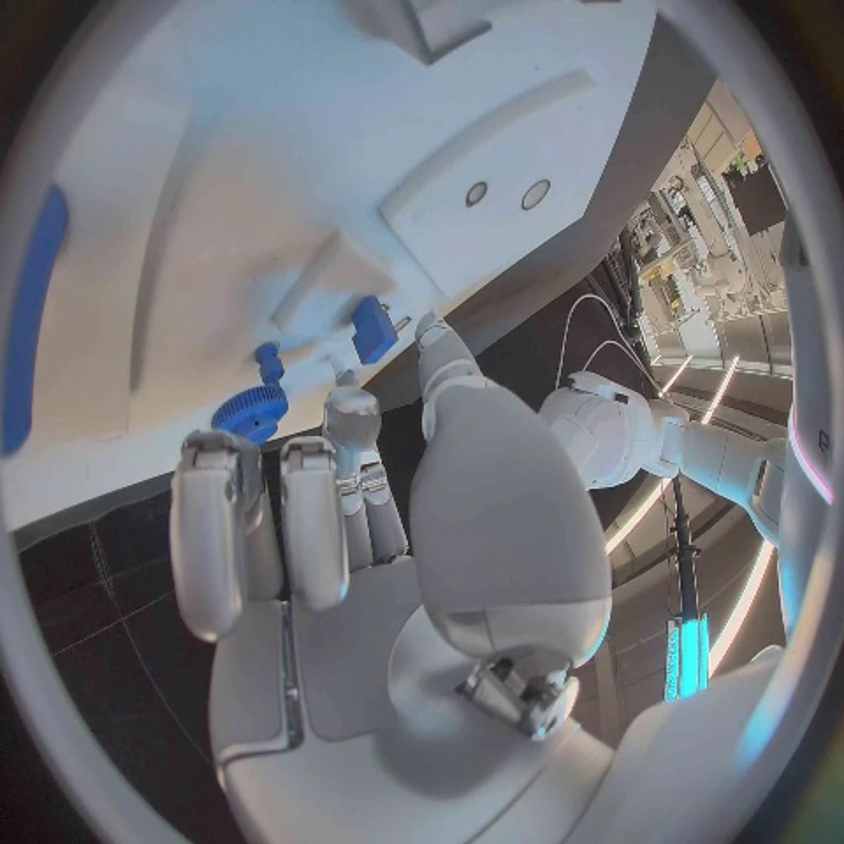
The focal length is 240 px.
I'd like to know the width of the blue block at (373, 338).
2.2 cm
